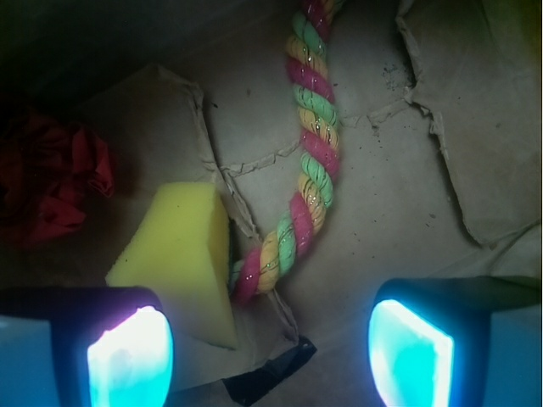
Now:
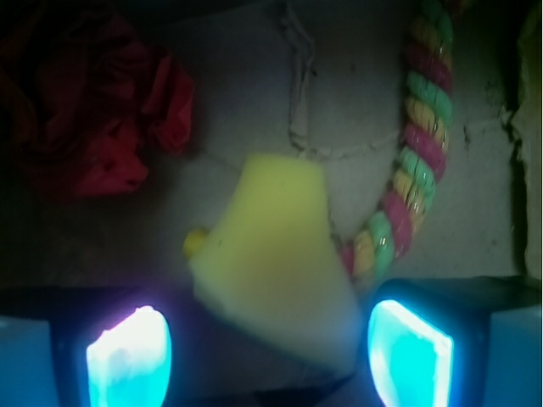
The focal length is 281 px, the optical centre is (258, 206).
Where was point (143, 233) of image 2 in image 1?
[106, 261]
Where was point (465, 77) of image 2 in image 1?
[359, 71]
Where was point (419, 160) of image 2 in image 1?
[310, 158]
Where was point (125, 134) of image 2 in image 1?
[63, 191]
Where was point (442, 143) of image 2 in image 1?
[328, 139]
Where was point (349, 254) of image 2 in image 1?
[257, 250]
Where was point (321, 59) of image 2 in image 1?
[220, 94]
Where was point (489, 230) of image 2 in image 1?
[420, 204]
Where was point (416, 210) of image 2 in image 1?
[311, 203]
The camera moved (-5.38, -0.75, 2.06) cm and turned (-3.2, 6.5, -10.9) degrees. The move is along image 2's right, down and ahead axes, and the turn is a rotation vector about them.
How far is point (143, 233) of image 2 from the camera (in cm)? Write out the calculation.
Same point in image 1: (106, 261)
Lens distortion: small
Without the rotation = (106, 261) rotated by (3.2, -6.5, 10.9) degrees = (56, 214)
Shift in x = 56 - 143 = -87 px
Pixels from centre = 56 - 258 = -202 px
Depth = (focal length * move right - pixels from centre * move ahead) / shift = (281 * (-5.38) - (-202) * 2.06) / (-87) = (-1511.78 - (-416.12)) / (-87) = -1095.66 / (-87) = 12.6 cm
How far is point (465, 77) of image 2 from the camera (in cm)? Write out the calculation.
Same point in image 1: (359, 71)
Lens distortion: too large to triangulate
Estimated depth: about 13.5 cm
